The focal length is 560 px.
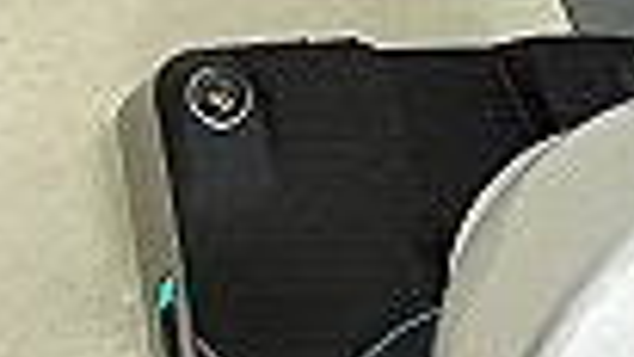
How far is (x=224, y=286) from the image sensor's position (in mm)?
446

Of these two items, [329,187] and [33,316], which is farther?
[33,316]

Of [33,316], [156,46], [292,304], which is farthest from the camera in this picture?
[156,46]

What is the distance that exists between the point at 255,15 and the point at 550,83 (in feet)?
1.51

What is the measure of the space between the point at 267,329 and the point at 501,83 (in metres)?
0.40

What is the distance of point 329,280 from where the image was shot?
465 mm

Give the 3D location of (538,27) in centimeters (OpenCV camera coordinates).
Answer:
(41.9, -28.6, 102.8)

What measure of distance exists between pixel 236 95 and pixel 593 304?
1.321 feet

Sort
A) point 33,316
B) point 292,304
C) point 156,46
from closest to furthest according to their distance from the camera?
point 292,304, point 33,316, point 156,46

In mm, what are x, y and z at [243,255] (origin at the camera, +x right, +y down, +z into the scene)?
(-59, 62, 458)

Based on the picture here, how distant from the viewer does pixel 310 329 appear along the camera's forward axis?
0.45 meters

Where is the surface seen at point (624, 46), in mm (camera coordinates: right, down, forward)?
(391, -169, 684)

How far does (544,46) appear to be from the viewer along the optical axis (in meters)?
0.64

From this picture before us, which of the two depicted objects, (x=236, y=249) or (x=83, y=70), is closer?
(x=236, y=249)

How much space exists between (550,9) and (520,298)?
3.477 ft

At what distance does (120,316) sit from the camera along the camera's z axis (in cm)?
71.9

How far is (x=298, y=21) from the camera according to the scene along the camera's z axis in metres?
0.89

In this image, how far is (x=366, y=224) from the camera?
0.49 m

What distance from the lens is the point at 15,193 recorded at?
0.72 m

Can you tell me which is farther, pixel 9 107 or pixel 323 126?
pixel 9 107

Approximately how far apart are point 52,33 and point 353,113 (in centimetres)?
48.3

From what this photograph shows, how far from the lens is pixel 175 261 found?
0.45 metres

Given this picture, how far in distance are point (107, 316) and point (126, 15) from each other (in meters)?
0.41
